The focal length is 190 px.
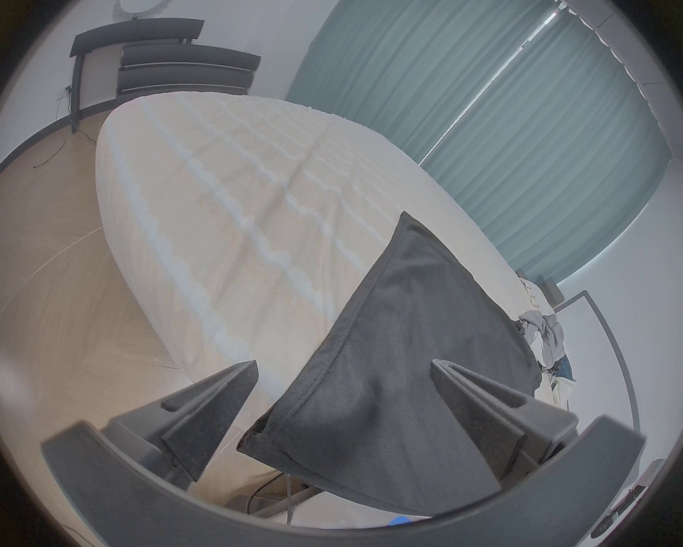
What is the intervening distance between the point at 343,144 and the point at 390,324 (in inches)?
19.67

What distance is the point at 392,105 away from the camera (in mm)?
1221

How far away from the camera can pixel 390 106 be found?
1233 mm

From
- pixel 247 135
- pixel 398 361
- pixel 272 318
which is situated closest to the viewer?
pixel 272 318

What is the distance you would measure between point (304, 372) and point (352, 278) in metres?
0.106

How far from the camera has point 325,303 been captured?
6.45 inches

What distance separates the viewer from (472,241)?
64.8 cm

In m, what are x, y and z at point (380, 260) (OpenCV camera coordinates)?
(0.048, -0.017, 0.232)

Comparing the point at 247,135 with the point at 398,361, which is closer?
the point at 398,361

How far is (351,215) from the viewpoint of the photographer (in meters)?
0.264

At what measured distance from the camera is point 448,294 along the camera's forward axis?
26.9cm

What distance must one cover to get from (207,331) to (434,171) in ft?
5.708

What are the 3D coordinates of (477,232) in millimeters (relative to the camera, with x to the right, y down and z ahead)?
(798, -240, 940)

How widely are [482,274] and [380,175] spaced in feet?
1.341

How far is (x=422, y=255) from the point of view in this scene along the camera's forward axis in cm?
29.2

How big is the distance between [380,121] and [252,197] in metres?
1.751

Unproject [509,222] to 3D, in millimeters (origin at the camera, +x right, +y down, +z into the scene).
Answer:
(1386, -424, 1195)

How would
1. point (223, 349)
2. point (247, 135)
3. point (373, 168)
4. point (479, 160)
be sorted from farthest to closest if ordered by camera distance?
point (479, 160) → point (373, 168) → point (247, 135) → point (223, 349)

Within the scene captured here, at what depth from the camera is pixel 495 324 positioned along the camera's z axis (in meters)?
0.331

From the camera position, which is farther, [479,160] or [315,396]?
[479,160]

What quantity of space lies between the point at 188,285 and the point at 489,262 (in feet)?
3.000

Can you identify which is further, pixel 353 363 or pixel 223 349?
pixel 353 363

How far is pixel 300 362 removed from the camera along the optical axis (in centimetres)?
12.8
